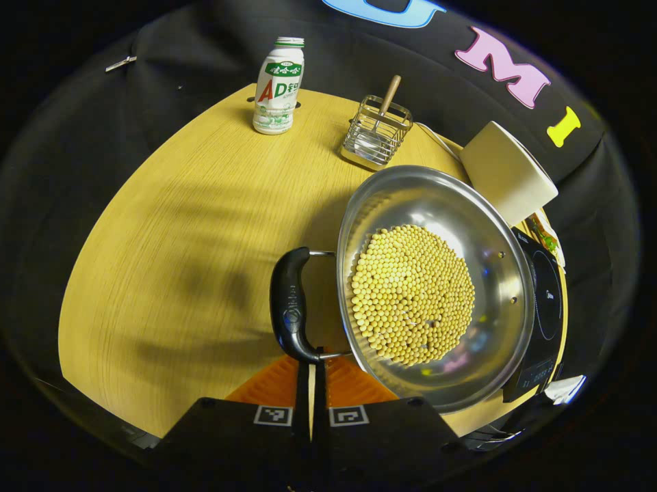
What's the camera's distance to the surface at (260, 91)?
21.4 centimetres
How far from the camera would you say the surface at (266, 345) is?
16.0 centimetres
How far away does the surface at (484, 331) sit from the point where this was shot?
21.5 centimetres
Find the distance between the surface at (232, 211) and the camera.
20.9 centimetres
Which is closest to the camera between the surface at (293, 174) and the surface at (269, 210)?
the surface at (269, 210)
